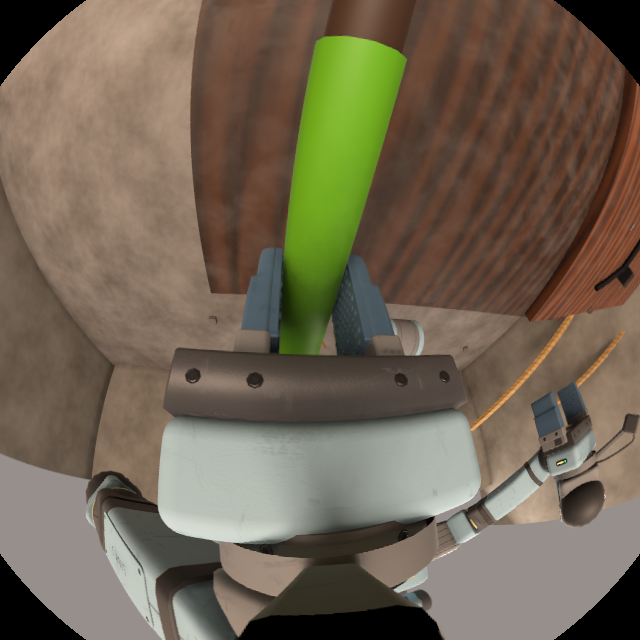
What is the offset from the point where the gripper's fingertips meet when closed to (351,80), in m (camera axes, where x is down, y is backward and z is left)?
(-0.044, 0.087, -0.015)

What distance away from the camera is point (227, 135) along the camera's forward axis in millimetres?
175

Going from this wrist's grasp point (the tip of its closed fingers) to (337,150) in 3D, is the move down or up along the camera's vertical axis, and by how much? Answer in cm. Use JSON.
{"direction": "up", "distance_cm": 2.9}

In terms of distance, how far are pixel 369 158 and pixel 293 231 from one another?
4.0 cm

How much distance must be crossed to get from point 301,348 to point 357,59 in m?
0.139

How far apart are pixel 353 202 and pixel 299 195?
1.9cm

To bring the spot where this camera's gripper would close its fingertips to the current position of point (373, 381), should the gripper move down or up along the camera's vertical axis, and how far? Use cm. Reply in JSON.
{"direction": "down", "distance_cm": 4.1}

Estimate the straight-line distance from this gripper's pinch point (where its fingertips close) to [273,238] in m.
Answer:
0.181

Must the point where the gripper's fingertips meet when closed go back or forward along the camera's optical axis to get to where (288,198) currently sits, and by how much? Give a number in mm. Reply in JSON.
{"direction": "forward", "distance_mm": 113}

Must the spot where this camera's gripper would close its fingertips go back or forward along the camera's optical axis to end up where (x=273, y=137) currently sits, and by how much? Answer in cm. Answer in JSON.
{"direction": "forward", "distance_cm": 5.5}

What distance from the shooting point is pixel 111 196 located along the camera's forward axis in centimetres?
59.4

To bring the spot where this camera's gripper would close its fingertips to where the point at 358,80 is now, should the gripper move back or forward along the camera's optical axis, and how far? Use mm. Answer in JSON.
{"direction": "back", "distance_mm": 87}

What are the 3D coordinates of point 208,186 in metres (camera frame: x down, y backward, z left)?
(-0.148, -0.216, 0.123)

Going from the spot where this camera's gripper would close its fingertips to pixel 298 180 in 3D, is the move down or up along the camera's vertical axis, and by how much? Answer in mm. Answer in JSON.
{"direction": "up", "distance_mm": 26}

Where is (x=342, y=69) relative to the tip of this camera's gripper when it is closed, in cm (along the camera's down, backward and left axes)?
(-4.7, 8.9, -1.2)

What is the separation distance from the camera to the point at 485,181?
0.219 m

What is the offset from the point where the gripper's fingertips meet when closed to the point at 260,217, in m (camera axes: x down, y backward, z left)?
(-0.098, -0.128, 0.064)

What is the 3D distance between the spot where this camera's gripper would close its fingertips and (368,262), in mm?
218

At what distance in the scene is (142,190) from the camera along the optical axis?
2.038 ft

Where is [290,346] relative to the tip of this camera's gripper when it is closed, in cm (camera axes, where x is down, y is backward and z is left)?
(3.9, -1.3, 1.2)
